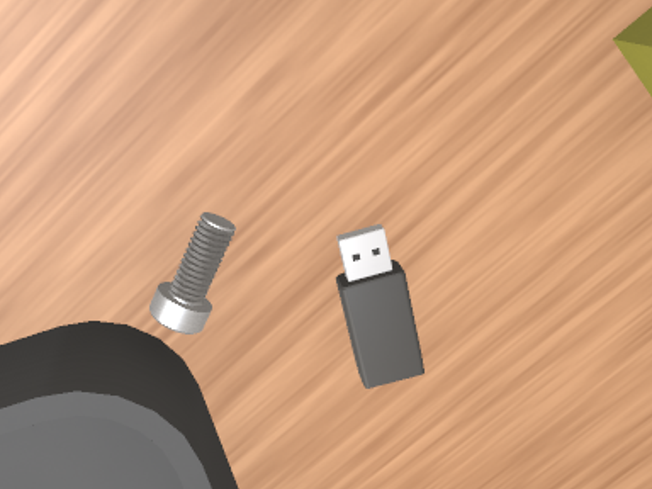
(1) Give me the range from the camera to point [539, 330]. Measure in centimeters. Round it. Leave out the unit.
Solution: 24
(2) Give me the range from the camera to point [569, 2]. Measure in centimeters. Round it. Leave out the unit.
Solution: 21
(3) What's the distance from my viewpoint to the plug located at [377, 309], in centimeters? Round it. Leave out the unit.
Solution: 22
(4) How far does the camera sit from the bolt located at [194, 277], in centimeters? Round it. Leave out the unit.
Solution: 21
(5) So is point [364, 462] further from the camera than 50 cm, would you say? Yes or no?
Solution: no
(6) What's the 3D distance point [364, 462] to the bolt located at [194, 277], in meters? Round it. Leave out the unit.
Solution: 0.08
